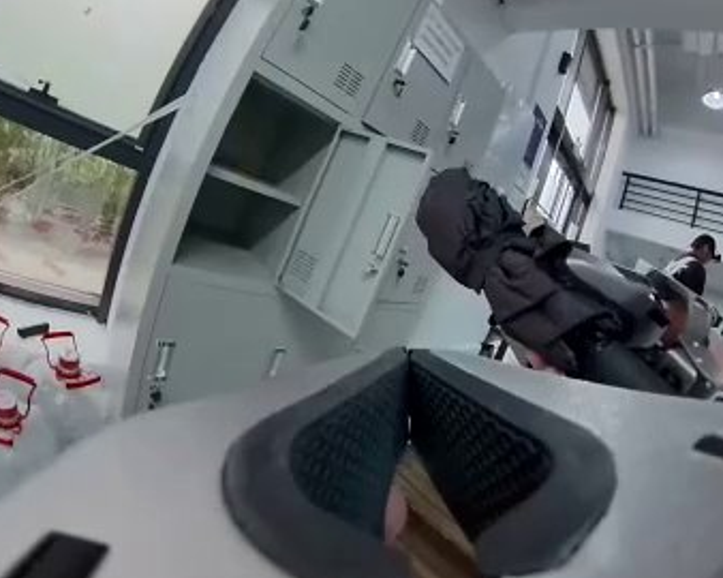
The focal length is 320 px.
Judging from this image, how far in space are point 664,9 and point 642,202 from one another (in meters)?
5.683

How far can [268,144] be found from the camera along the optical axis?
98.3cm

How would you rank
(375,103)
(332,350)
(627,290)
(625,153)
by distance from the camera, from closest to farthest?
1. (627,290)
2. (375,103)
3. (332,350)
4. (625,153)

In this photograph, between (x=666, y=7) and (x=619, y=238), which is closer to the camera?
(x=666, y=7)

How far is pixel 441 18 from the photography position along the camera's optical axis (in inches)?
26.87

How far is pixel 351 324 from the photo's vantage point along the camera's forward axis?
2.242 feet

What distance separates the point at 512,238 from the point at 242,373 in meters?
0.781

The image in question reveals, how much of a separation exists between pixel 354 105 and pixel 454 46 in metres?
0.425

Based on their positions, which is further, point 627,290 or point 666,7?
point 666,7

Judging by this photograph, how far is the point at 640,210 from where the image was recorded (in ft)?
15.831

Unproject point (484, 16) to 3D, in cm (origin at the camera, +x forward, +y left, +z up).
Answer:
(131.0, -68.8, 152.0)

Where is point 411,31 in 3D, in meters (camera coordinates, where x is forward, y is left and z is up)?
(0.656, -0.121, 0.665)

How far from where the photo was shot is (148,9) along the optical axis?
2.506 ft

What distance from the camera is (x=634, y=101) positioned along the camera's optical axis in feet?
12.768

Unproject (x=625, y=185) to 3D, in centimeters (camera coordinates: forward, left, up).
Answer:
(496.3, -526.2, 177.5)

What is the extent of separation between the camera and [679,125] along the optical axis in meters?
3.991

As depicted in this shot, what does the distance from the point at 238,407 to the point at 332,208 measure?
0.669 metres

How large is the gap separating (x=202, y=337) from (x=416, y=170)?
59.9cm

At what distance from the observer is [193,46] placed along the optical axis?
0.901 metres

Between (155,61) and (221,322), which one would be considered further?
(155,61)

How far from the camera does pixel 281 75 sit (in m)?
0.560

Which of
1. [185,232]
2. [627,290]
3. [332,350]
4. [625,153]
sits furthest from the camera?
[625,153]

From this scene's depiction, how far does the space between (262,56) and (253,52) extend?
20 millimetres
